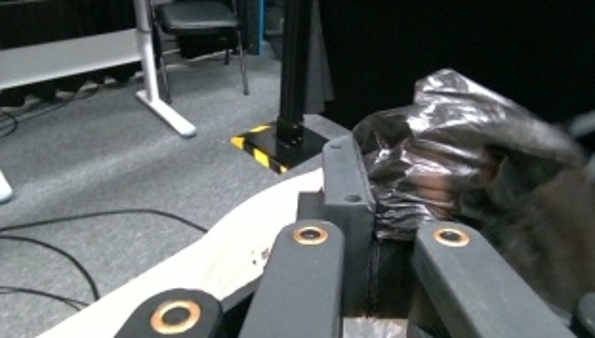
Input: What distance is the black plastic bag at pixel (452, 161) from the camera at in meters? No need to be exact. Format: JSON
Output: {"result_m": 0.1}
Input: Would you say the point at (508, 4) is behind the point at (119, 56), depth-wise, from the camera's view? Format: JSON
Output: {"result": false}
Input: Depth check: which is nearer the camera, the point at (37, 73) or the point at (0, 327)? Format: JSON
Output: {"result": "point at (0, 327)"}
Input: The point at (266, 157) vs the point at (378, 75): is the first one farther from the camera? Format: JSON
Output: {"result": true}
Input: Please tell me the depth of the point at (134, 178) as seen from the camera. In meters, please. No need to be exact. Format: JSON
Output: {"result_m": 1.8}
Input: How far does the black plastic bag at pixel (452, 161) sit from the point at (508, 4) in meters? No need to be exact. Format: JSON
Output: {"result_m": 1.2}
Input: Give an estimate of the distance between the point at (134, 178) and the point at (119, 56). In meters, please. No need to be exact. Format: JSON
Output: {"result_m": 0.7}
